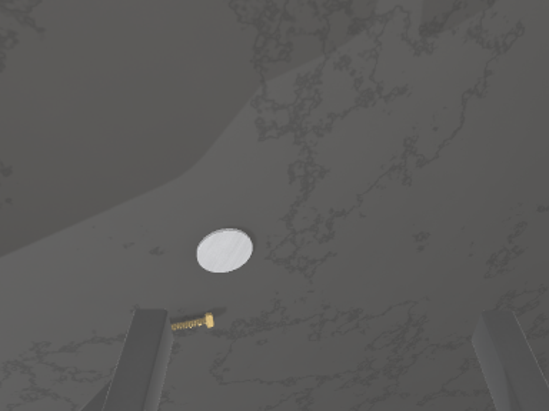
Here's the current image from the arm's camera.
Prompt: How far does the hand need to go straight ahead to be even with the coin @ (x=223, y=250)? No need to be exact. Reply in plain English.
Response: The gripper's remaining advance to be level with the coin @ (x=223, y=250) is 0.09 m.

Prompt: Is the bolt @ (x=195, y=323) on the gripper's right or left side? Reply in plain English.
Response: To bring the tool in line with the bolt @ (x=195, y=323), nudge it left.

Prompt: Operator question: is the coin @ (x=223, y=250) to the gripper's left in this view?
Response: Yep

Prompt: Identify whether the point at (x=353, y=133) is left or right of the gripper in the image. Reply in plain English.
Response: The point at (x=353, y=133) lies to the gripper's right.

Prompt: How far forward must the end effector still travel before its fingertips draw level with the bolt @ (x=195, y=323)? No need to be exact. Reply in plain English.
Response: The approach depth from the fingertips to the bolt @ (x=195, y=323) is about 0.08 m.

